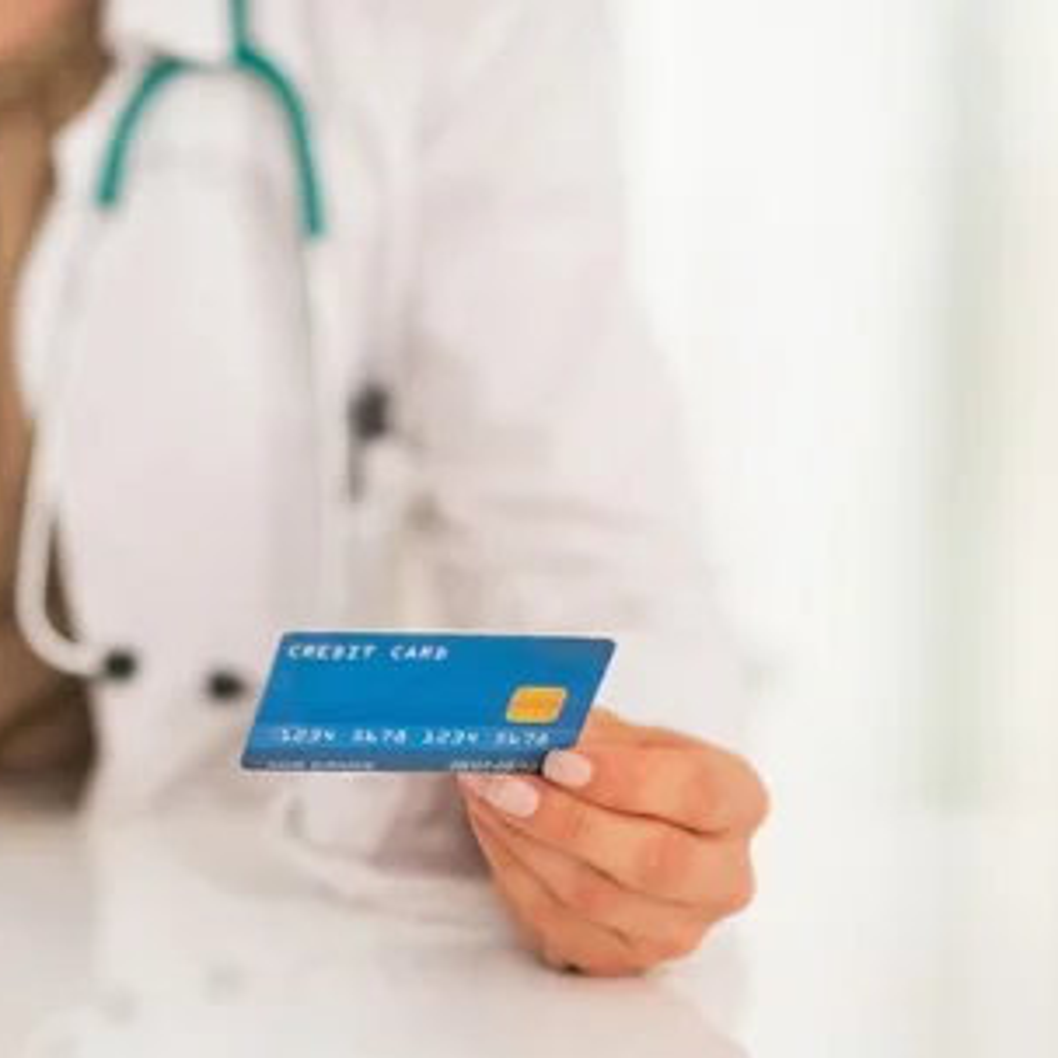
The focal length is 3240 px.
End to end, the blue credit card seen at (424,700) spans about 8.0cm.
